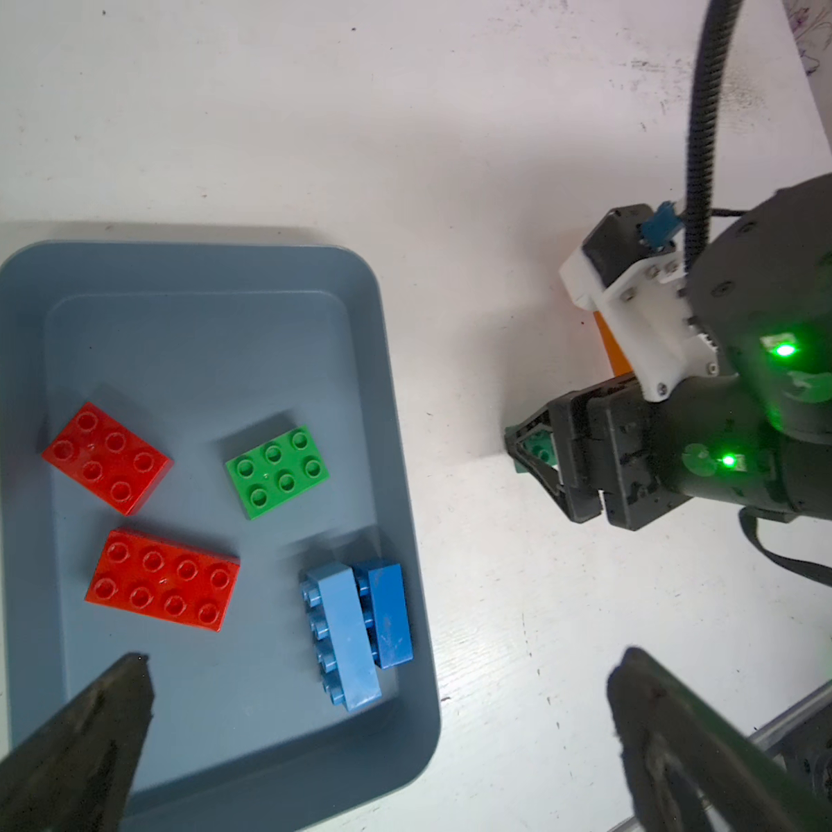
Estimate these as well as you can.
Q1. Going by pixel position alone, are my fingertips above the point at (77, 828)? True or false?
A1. True.

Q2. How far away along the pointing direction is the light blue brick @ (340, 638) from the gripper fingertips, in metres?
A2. About 0.101 metres along the axis.

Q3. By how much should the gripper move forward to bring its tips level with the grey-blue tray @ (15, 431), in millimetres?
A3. About 122 millimetres along the axis.

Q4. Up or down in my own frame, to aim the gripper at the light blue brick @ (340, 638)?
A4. In the gripper's frame, pointing straight at the light blue brick @ (340, 638) requires the gripper to move down.

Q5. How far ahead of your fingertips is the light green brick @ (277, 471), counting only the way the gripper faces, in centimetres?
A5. 14.9 centimetres forward.

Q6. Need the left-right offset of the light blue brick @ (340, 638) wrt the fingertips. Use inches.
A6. About 0.9 inches to the left, I think.

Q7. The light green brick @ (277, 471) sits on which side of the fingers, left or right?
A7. Pretty sure it's left.

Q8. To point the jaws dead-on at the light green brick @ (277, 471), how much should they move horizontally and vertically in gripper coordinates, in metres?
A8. Move 0.058 metres to the left and 0.054 metres down.

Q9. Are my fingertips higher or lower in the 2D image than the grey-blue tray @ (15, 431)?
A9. The fingertips are lower in the 2D image.

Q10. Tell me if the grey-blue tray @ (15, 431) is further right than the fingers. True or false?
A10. false

